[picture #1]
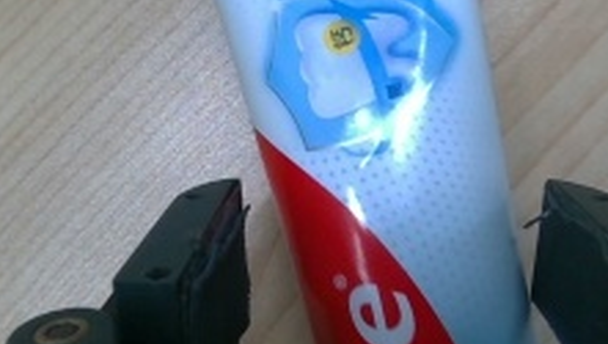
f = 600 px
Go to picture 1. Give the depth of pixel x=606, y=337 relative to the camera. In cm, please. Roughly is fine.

8 centimeters.

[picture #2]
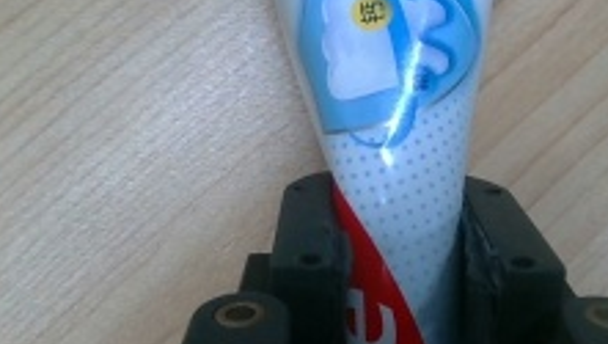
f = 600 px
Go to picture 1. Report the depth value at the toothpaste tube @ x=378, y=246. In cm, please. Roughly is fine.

9 centimeters.

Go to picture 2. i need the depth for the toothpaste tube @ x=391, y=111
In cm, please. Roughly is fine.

9 centimeters.

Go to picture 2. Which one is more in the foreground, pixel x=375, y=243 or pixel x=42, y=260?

Pixel x=375, y=243.

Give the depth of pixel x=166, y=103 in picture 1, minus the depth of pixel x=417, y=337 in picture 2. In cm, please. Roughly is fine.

4 centimeters.

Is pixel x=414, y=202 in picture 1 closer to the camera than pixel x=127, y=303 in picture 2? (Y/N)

Y.

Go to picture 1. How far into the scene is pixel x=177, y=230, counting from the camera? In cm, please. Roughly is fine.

9 centimeters.

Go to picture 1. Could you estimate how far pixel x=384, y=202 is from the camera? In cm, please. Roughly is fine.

9 centimeters.

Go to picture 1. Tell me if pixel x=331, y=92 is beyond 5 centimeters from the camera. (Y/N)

Y.

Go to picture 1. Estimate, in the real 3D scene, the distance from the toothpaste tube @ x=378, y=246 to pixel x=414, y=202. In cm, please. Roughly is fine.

1 centimeter.

